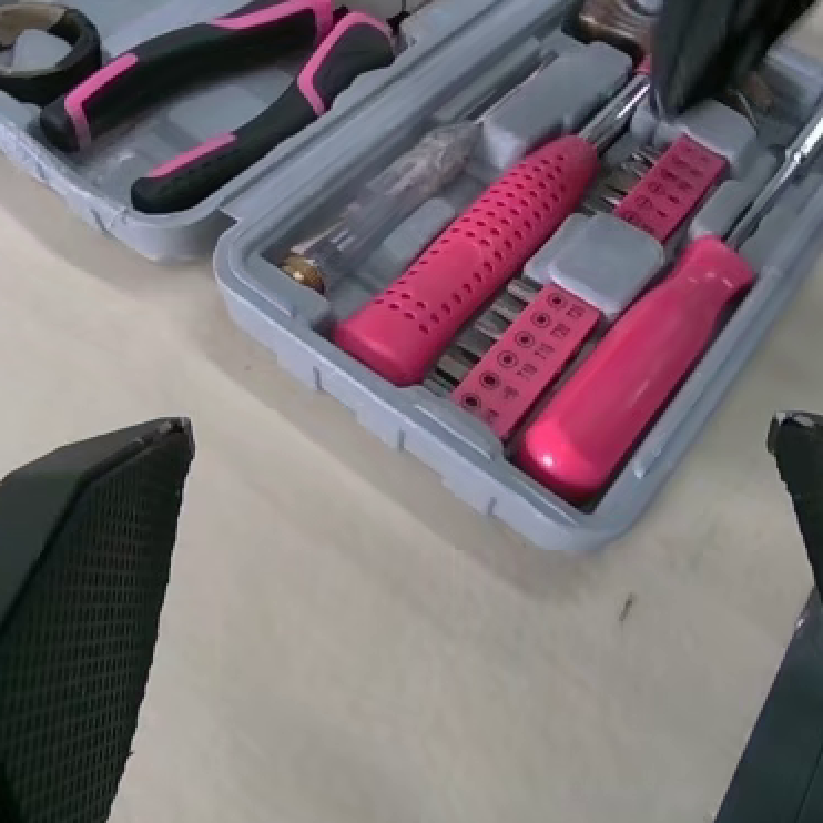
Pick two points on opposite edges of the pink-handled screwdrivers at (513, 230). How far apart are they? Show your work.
Real span ~ 2.1 cm
Endpoints: (480, 197), (533, 250)
Span in pixels = sqrt((533 - 480)**2 + (250 - 197)**2) = 75 px
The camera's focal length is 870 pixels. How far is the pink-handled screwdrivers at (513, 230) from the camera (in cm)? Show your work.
Depth = focal length * real span / span in pixels = 870 * 2.1 / 75 = 24.4 cm
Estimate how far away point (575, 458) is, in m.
0.191
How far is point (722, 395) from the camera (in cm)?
21.1
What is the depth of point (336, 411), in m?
0.213
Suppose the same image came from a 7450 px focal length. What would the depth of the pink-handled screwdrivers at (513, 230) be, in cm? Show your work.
Depth = focal length * real span / span in pixels = 7450 * 2.1 / 75 = 208.6 cm
